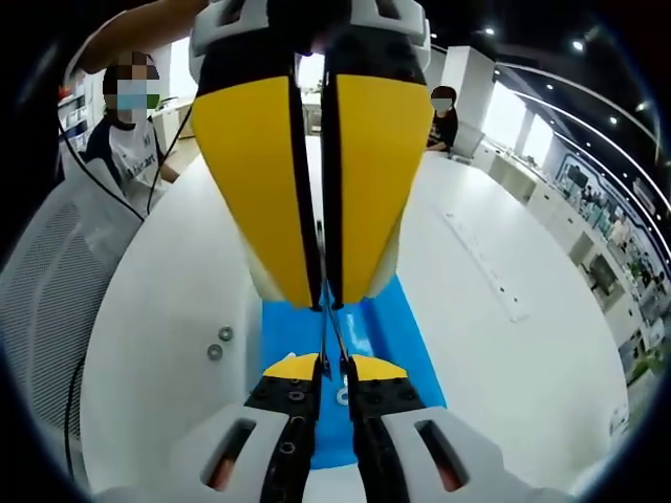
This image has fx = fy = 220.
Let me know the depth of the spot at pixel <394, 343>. Roughly 189 millimeters.
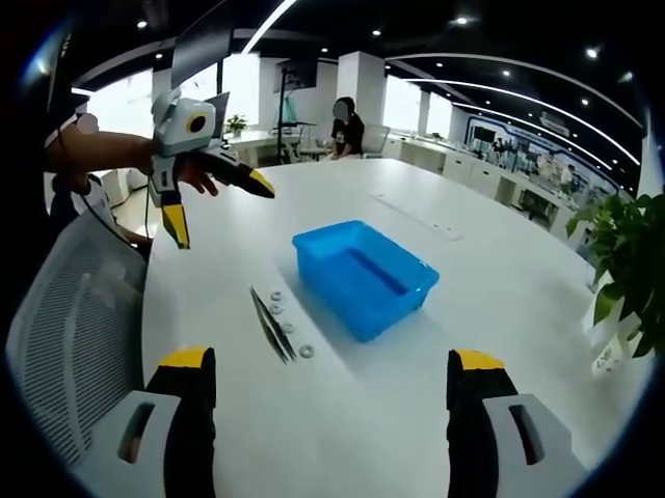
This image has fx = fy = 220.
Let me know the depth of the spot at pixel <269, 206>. Roughly 507 millimeters.
